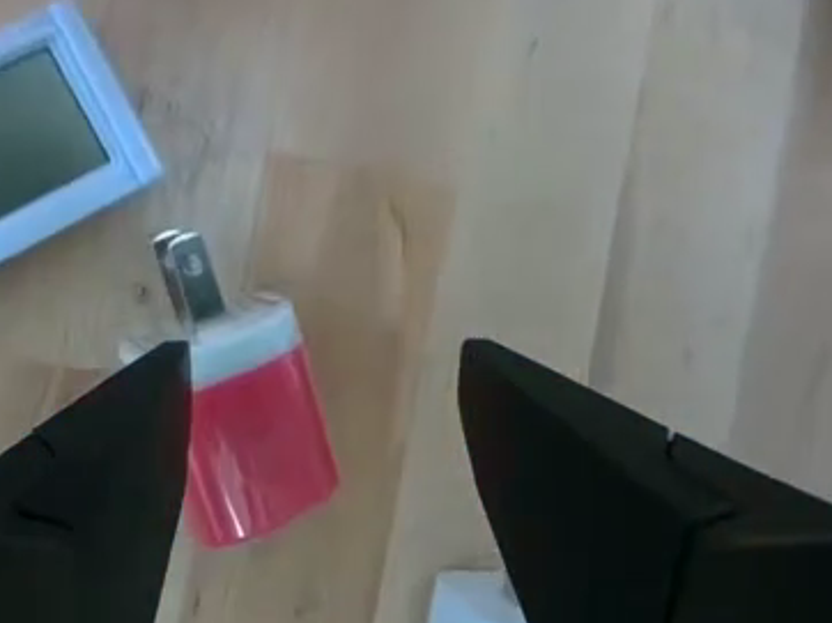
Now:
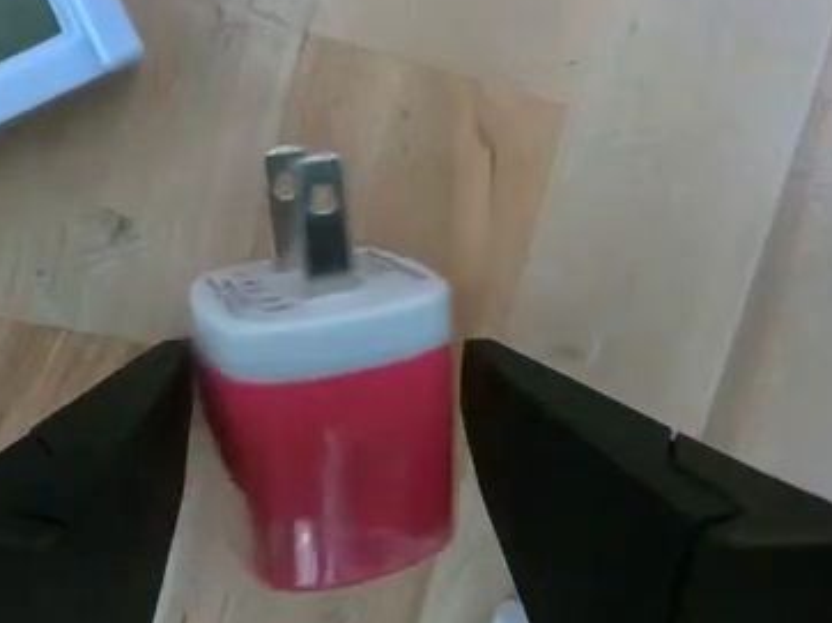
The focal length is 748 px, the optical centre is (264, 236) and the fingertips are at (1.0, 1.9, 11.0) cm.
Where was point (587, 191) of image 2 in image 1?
[473, 253]
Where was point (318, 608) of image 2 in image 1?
[296, 585]
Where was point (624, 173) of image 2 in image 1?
[497, 237]
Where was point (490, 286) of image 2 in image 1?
[408, 328]
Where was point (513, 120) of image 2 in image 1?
[416, 203]
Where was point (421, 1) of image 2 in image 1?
[345, 125]
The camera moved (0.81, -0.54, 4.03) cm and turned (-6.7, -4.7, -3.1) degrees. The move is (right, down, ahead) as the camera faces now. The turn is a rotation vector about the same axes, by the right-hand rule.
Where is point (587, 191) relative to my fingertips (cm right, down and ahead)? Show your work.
Same point in image 1: (473, 253)
Lens distortion: small
With the camera's turn undone = (473, 253) rotated by (6.7, 4.7, 3.1) degrees = (543, 178)
Disparity in x = 543 - 587 = -44 px
Pixels from centre = 543 - 264 = 279 px
Depth = (focal length · move right - pixels from centre · move ahead) / disparity = (748 · 0.81 - 279 · 4.03) / (-44) = (605.88 - 1124.37) / (-44) = -518.49 / (-44) = 11.8 cm
Right of the camera = (x - centre x) · depth / focal length = (587 - 264) · 11.8 / 748 = 5.1 cm
Down from the camera = (y - centre y) · depth / focal length = (191 - 236) · 11.8 / 748 = -0.7 cm
Offset = (right, down, depth) - fingertips = (5.1, -0.7, 11.8) - (1.0, 1.9, 11.0) = (4.1, -2.6, 0.8) cm
Between the fingers? no
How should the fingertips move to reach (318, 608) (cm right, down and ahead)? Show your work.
Same point in image 1: (296, 585)
Lens distortion: small
With the camera's turn undone = (296, 585) rotated by (6.7, 4.7, 3.1) degrees = (339, 488)
Disparity in y = 488 - 608 = -120 px
Pixels from centre = 488 - 236 = 252 px
Depth = (focal length · move down - pixels from centre · move ahead) / disparity = (748 · (-0.54) - 252 · 4.03) / (-120) = (-403.92 - 1015.56) / (-120) = -1419.48 / (-120) = 11.8 cm
Right of the camera = (x - centre x) · depth / focal length = (318 - 264) · 11.8 / 748 = 0.9 cm
Down from the camera = (y - centre y) · depth / focal length = (608 - 236) · 11.8 / 748 = 5.9 cm
Offset = (right, down, depth) - fingertips = (0.9, 5.9, 11.8) - (1.0, 1.9, 11.0) = (-0.1, 4.0, 0.8) cm
Between the fingers? no
